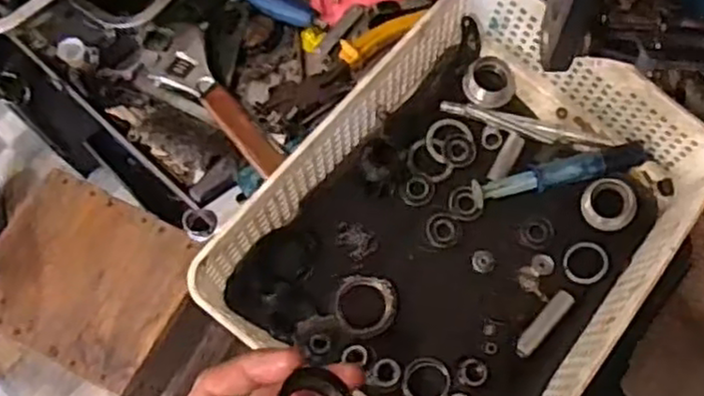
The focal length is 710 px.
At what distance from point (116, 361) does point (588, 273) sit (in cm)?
77.4

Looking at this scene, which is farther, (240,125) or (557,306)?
(240,125)

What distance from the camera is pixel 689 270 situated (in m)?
0.54

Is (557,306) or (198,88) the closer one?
(557,306)

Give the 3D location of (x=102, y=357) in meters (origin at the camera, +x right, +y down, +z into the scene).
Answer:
(-0.348, 0.231, 1.087)

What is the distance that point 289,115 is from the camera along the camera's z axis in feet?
2.03

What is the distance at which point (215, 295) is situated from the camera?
50.2cm

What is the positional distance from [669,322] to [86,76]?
0.54m

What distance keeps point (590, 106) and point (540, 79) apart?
4.8 cm

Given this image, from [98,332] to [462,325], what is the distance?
0.73m

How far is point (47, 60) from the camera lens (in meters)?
0.69

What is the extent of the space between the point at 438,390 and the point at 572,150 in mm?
221

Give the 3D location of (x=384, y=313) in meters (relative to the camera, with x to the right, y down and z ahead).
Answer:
(0.027, 0.086, 0.532)

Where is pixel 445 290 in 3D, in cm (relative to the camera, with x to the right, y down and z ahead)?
(7.5, 7.2, 54.5)

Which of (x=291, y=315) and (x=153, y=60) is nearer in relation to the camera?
(x=291, y=315)

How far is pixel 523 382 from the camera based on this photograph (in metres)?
0.51

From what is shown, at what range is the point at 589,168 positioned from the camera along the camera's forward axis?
54.5cm

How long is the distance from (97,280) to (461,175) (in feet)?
2.44

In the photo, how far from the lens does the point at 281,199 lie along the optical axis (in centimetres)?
51.6

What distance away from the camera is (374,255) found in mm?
553

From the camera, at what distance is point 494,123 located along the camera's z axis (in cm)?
57.3
